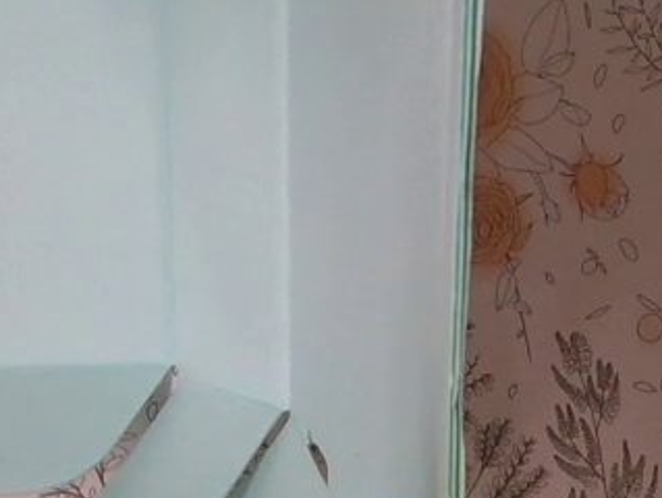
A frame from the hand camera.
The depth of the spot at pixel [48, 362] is 233 mm.
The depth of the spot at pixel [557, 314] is 243 mm.
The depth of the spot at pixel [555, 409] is 243 mm.
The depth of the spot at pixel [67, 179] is 226 mm.
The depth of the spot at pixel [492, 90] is 241 mm.
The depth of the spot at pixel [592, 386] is 244 mm.
